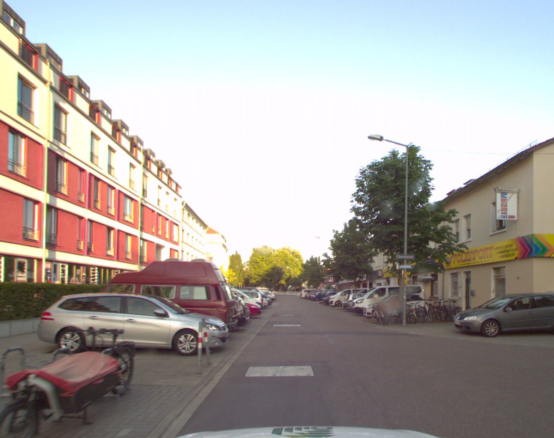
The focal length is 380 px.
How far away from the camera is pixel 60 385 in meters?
3.61

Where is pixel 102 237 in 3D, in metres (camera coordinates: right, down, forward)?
(-14.20, 1.69, 31.75)

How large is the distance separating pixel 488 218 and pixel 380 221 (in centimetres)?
623

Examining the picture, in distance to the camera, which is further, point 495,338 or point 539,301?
point 539,301

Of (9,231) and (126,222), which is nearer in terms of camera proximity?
(9,231)

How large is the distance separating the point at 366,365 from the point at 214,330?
12.8 feet

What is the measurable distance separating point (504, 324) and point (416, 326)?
4.30 m

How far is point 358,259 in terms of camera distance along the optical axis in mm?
33915

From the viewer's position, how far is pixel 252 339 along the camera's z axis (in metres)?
12.4

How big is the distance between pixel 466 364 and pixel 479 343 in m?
4.44

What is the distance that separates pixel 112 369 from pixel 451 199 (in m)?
24.8

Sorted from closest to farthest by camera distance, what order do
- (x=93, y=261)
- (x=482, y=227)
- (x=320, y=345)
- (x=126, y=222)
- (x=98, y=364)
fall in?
(x=98, y=364) → (x=320, y=345) → (x=482, y=227) → (x=93, y=261) → (x=126, y=222)

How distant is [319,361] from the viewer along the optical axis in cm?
797

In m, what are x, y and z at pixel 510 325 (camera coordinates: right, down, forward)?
(8.19, 3.63, 12.26)

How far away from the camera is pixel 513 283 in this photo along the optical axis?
17.5m

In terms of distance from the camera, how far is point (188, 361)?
26.1 ft

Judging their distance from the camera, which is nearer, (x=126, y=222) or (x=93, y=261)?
(x=93, y=261)

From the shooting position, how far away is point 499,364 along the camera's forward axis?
7.50 m

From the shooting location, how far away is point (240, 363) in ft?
25.9

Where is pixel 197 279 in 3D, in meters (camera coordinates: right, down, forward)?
(-2.46, 1.89, 11.76)

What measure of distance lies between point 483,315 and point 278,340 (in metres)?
7.29

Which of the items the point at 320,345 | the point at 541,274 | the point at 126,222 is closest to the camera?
the point at 320,345

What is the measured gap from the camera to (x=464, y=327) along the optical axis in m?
12.8
